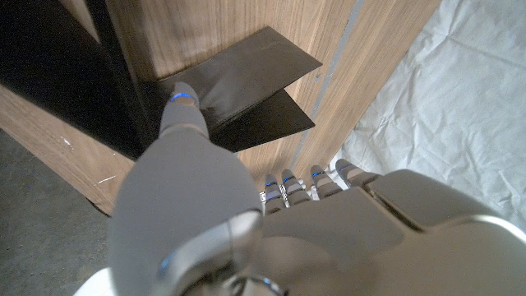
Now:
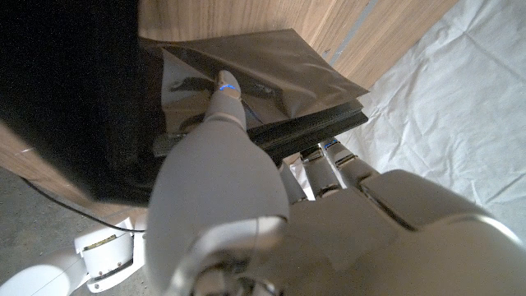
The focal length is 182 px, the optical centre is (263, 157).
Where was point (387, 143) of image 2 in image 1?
[401, 148]
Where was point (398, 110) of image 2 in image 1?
[403, 115]
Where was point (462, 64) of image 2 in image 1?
[453, 63]
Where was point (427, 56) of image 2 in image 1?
[419, 62]
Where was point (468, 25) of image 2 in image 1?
[448, 30]
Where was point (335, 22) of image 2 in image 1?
[319, 52]
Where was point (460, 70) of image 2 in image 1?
[453, 68]
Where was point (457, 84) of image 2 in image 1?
[454, 81]
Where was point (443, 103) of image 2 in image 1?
[445, 100]
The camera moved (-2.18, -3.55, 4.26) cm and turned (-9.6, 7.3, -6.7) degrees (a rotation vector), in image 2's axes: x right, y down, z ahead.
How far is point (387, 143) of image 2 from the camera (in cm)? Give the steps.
In image 1: (401, 148)
Lens distortion: small
Corrected for the turn = (401, 148) rotated by (9.6, -7.3, 6.7) degrees = (371, 133)
Shift in x = 371 - 387 = -16 px
Pixels from centre = 371 - 263 = 108 px
Depth = (focal length * move right - pixels from centre * move ahead) / shift = (182 * (-2.18) - 108 * 4.26) / (-16) = (-396.76 - 460.08) / (-16) = -856.84 / (-16) = 53.6 cm
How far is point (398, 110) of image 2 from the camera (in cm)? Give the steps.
In image 1: (403, 115)
Lens distortion: small
Corrected for the turn = (403, 115) rotated by (9.6, -7.3, 6.7) degrees = (380, 102)
Shift in x = 380 - 398 = -18 px
Pixels from centre = 380 - 263 = 117 px
Depth = (focal length * move right - pixels from centre * move ahead) / shift = (182 * (-2.18) - 117 * 4.26) / (-18) = (-396.76 - 498.42) / (-18) = -895.18 / (-18) = 49.7 cm
